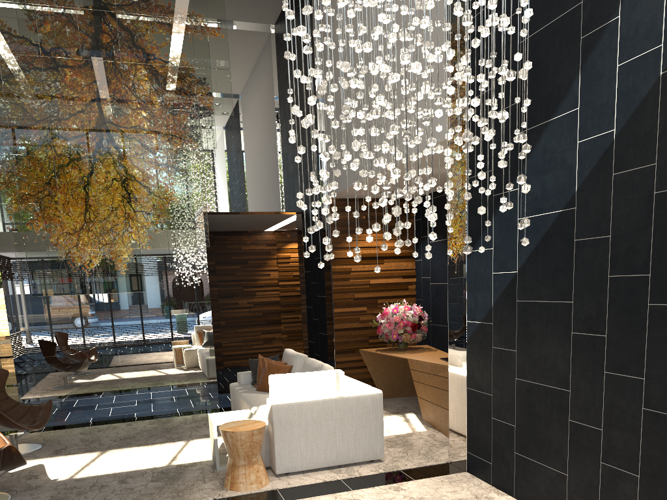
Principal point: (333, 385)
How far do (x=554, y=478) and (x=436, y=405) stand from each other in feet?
8.18

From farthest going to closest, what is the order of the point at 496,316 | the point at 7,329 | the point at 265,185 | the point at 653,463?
the point at 7,329 → the point at 265,185 → the point at 496,316 → the point at 653,463

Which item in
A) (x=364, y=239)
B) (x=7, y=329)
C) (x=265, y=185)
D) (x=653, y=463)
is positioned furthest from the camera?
(x=7, y=329)

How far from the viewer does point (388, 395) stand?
315 inches

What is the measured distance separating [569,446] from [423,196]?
513cm

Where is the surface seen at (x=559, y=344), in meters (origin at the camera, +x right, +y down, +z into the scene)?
(1.45, -0.26, 3.60)

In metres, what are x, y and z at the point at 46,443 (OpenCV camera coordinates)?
(-3.28, 0.66, 6.41)

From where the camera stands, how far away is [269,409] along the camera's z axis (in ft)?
15.9

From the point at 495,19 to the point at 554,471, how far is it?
2657mm

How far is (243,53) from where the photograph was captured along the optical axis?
8285 mm

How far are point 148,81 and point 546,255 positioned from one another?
233 inches

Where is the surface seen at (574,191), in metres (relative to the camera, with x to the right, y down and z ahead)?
(1.44, -1.16, 3.35)

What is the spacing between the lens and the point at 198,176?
749cm

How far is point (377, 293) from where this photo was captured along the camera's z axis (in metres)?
8.06

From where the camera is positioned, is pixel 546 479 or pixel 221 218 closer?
pixel 546 479

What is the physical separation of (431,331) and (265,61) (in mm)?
4763

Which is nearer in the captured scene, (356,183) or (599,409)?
(356,183)

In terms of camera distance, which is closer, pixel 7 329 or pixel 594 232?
pixel 594 232

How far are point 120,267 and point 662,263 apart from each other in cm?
641

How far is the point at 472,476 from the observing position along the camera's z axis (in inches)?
186

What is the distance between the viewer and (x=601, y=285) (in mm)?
3223

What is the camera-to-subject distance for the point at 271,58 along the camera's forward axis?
8413 millimetres

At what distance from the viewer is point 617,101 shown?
299cm
